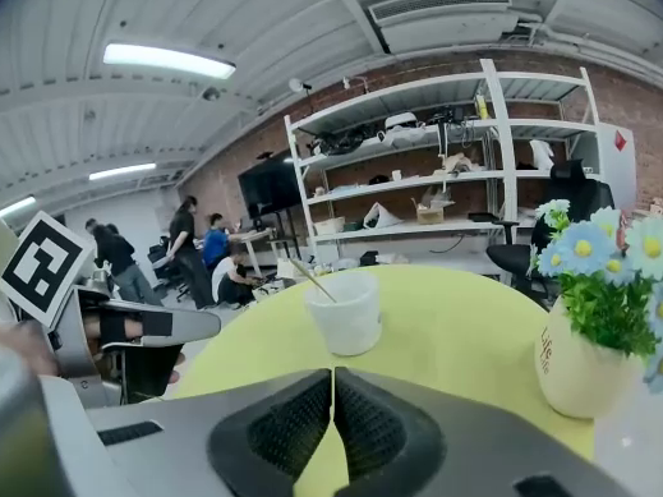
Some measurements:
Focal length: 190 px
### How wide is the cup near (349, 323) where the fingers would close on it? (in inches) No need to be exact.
roughly 3in

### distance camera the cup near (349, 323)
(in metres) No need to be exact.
roughly 0.24m

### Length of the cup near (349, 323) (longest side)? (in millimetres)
roughly 131mm

